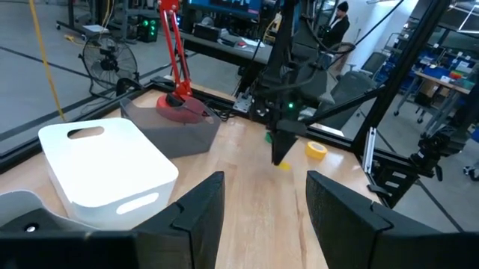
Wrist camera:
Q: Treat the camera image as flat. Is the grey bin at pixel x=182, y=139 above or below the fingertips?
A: In the camera image, the grey bin at pixel x=182, y=139 is above the fingertips.
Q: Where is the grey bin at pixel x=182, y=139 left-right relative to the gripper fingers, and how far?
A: It comes to 136 millimeters to the left.
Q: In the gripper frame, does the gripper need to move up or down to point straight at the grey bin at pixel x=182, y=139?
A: Go down.
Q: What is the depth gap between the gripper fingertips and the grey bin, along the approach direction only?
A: Around 379 millimeters to go.
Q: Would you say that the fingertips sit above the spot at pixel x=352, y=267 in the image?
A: Yes.
